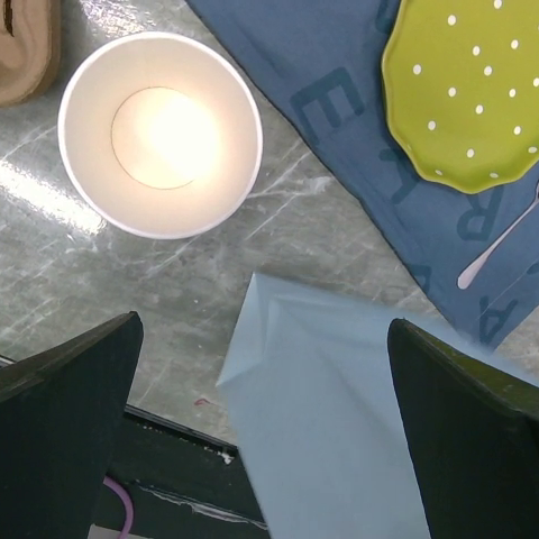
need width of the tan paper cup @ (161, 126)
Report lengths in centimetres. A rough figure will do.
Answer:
9
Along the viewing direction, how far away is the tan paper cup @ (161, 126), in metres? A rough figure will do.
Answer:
0.27
